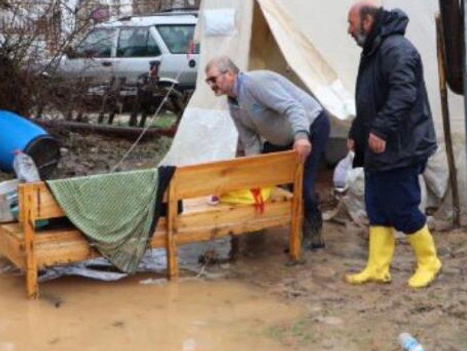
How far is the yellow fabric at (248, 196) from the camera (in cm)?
590.2
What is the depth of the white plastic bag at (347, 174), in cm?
776.2
